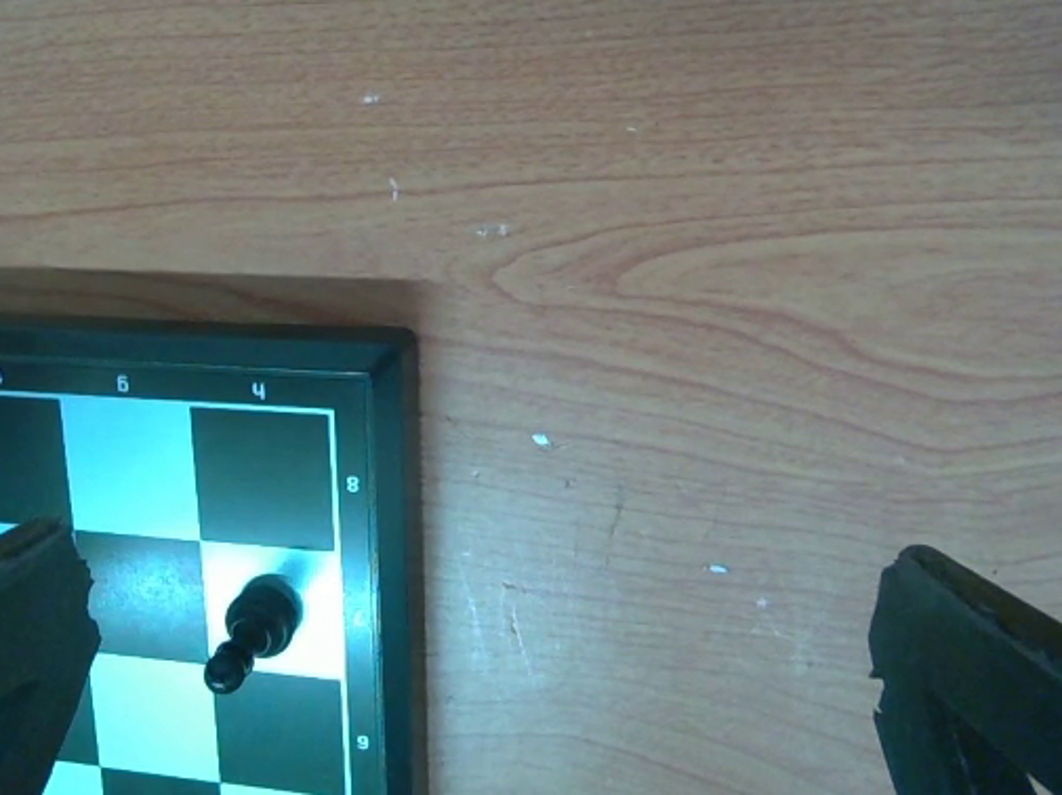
Input: Distance, the black pawn near (259, 617) to the board near (209, 459)? A rough figure will do. Say it as you would aloud.
Output: four centimetres
Input: Tell me the distance between the camera and the board near (209, 459). A rough figure will do. Say it as you would aloud.
Output: eighteen centimetres
